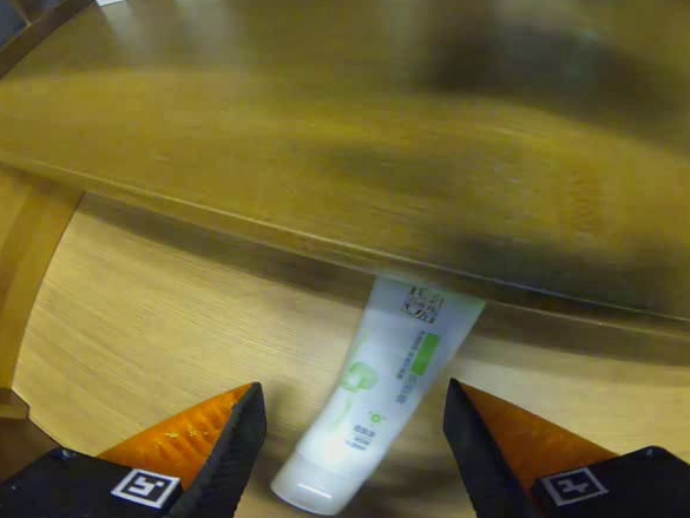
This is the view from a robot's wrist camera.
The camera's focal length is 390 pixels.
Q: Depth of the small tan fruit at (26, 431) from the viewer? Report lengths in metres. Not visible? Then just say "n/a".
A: n/a
Q: How far does the countertop at (353, 106) lie from the point of view of this shot? Report lengths in metres. Not visible? Then just say "n/a".
A: 0.093 meters
Q: How far does point (406, 208) lie from the point of view of this shot? Report lengths in metres.
A: 0.079 meters
Q: What is the depth value of the drawer at (140, 330)? Report lengths in metres. Not visible? Then just say "n/a".
A: 0.192 meters
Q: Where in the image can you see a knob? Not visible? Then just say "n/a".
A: n/a
